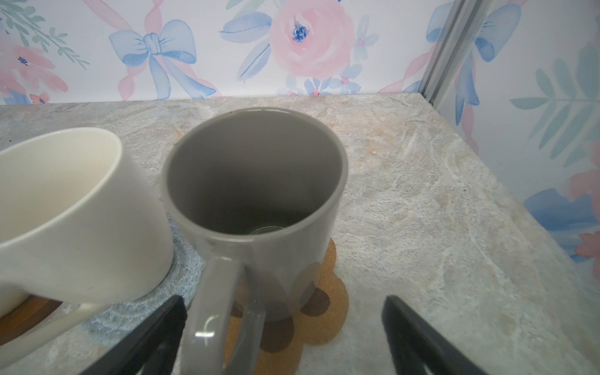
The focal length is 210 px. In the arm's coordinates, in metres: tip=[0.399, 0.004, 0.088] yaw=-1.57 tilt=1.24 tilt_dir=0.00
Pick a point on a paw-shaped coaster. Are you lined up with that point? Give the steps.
Paw-shaped coaster: pixel (313, 327)
Where the gripper would land if lowered straight down: (283, 342)
Offset right in the picture ~ 0.021 m
Offset up in the picture ~ 0.008 m
Picture right, in the arm's axes = (cos(yaw), sin(yaw)) = (cos(-1.57), sin(-1.57)) = (0.001, -1.000)
Picture up, in the arm's axes = (-sin(yaw), cos(yaw)) = (1.000, 0.001)
Move = offset right * picture right + offset up * picture up = 0.021 * (0.001, -1.000) + 0.008 * (1.000, 0.001) = (0.008, -0.021) m
Target = tip + move = (0.399, 0.004) + (0.008, -0.021) = (0.407, -0.017) m
Length of the move = sqrt(0.008**2 + (-0.021)**2) = 0.022 m
Lined up (within 0.02 m)? 0.022 >= 0.02, so no
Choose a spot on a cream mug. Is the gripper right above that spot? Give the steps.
Cream mug: pixel (86, 240)
Where the gripper would land if lowered straight down: (283, 342)
Offset right in the picture ~ -0.092 m
Offset up in the picture ~ 0.025 m
Picture right, in the arm's axes = (cos(yaw), sin(yaw)) = (cos(-1.57), sin(-1.57)) = (0.001, -1.000)
Picture up, in the arm's axes = (-sin(yaw), cos(yaw)) = (1.000, 0.001)
Move = offset right * picture right + offset up * picture up = -0.092 * (0.001, -1.000) + 0.025 * (1.000, 0.001) = (0.025, 0.092) m
Target = tip + move = (0.399, 0.004) + (0.025, 0.092) = (0.424, 0.096) m
Length of the move = sqrt(0.025**2 + 0.092**2) = 0.095 m
Lined up (within 0.02 m)? 0.095 >= 0.02, so no
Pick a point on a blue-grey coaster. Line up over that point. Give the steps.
Blue-grey coaster: pixel (111, 324)
Where the gripper would land if lowered straight down: (283, 342)
Offset right in the picture ~ -0.127 m
Offset up in the picture ~ 0.012 m
Picture right, in the arm's axes = (cos(yaw), sin(yaw)) = (cos(-1.57), sin(-1.57)) = (0.001, -1.000)
Picture up, in the arm's axes = (-sin(yaw), cos(yaw)) = (1.000, 0.001)
Move = offset right * picture right + offset up * picture up = -0.127 * (0.001, -1.000) + 0.012 * (1.000, 0.001) = (0.012, 0.127) m
Target = tip + move = (0.399, 0.004) + (0.012, 0.127) = (0.411, 0.131) m
Length of the move = sqrt(0.012**2 + 0.127**2) = 0.128 m
Lined up to begin with (within 0.02 m)? 0.128 >= 0.02, so no
